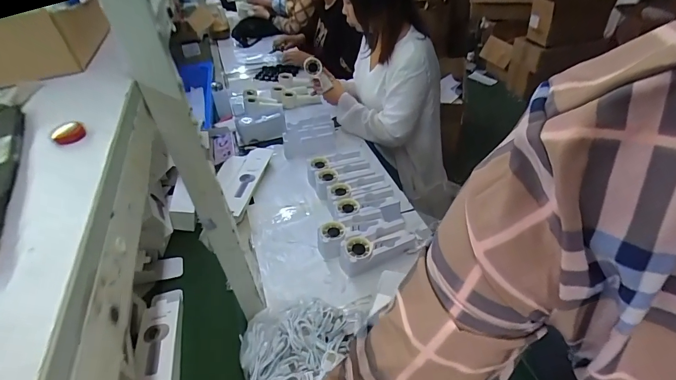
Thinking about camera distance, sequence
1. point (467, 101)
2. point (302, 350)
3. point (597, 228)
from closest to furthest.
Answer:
point (597, 228) < point (302, 350) < point (467, 101)

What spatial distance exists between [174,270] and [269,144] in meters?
0.524

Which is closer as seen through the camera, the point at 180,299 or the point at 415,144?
the point at 180,299

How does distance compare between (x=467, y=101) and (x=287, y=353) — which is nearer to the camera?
(x=287, y=353)

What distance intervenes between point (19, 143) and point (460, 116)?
2.009 meters

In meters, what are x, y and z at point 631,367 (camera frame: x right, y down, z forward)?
(0.165, 0.100, 0.205)

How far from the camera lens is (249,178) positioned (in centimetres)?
102.4

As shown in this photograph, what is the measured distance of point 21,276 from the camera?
197mm

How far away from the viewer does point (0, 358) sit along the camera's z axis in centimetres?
16.1

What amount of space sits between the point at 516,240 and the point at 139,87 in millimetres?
407

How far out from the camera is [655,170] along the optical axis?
0.156 m

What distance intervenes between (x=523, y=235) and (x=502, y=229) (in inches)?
0.41

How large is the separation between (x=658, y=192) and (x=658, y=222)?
1.2 cm

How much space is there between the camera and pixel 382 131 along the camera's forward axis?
112.4 centimetres

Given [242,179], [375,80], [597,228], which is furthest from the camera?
[375,80]

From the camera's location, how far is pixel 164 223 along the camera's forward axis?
0.836m

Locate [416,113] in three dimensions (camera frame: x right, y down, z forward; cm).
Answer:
(23.2, -22.7, 107.6)

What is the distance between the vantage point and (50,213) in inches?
9.17

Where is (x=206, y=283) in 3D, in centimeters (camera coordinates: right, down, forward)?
(-31.1, 22.2, 86.3)

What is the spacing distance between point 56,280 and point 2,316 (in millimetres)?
25

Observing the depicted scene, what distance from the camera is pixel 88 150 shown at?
0.965 ft

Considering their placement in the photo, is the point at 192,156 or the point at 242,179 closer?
the point at 192,156

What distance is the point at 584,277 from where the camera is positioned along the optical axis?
0.179m
